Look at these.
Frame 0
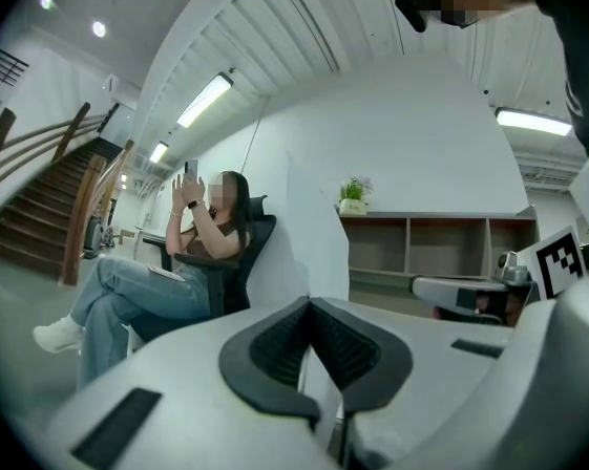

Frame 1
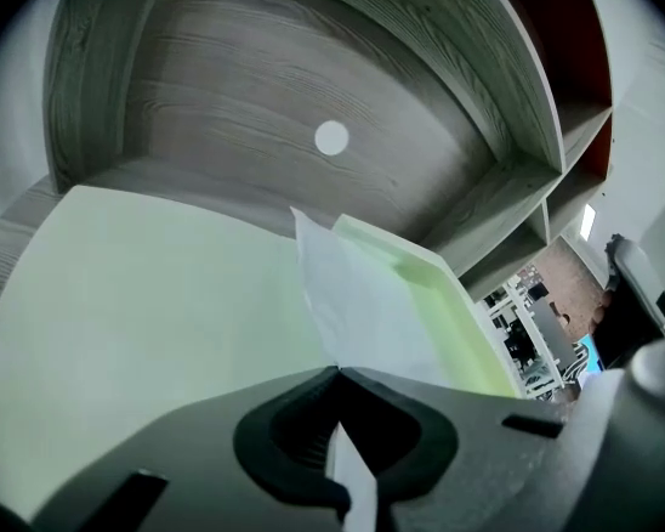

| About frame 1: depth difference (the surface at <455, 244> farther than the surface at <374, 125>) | 11 centimetres. |
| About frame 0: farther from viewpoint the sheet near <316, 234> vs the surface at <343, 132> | The surface at <343, 132>. |
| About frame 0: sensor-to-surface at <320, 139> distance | 101 centimetres. |
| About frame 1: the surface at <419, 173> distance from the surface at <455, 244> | 17 centimetres. |
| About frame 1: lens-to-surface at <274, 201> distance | 30 centimetres. |
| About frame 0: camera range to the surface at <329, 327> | 9 centimetres. |
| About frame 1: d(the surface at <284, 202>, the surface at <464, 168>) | 34 centimetres. |
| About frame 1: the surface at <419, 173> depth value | 29 centimetres. |
